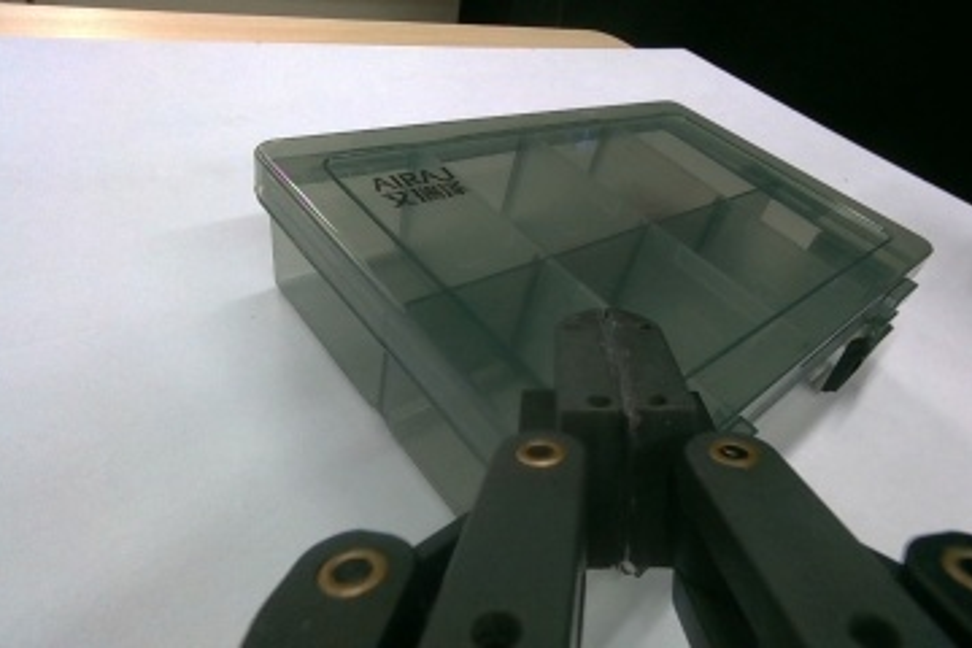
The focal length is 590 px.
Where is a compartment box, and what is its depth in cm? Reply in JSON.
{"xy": [465, 230], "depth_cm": 16.2}
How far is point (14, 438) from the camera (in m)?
0.127
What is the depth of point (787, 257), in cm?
20.1
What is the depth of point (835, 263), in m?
0.199
